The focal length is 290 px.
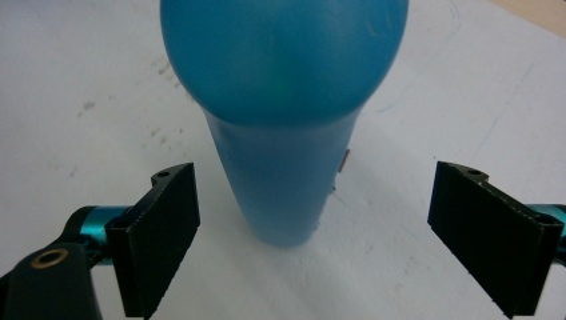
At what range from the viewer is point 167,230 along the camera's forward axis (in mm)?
79

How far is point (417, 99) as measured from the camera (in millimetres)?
239

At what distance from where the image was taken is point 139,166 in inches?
8.45

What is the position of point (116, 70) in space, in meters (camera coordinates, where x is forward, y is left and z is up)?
(0.254, 0.146, 0.079)

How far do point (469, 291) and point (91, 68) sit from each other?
336 millimetres

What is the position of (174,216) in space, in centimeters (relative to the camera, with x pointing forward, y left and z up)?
(8.4, 3.2, -1.7)

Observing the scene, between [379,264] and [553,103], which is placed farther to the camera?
[553,103]

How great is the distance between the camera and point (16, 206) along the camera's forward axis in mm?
202

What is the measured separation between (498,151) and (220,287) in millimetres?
223

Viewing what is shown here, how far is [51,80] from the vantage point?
0.249 metres

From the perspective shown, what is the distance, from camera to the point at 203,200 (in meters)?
0.203

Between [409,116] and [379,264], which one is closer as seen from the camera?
[379,264]

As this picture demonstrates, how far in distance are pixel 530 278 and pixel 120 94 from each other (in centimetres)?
27.5

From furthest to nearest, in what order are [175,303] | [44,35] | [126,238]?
[44,35]
[175,303]
[126,238]

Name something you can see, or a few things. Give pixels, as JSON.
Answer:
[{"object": "bottle", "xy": [283, 134]}]

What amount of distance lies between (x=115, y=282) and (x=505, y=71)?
0.344 metres

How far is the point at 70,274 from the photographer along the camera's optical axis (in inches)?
2.11

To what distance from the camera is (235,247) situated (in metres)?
0.189
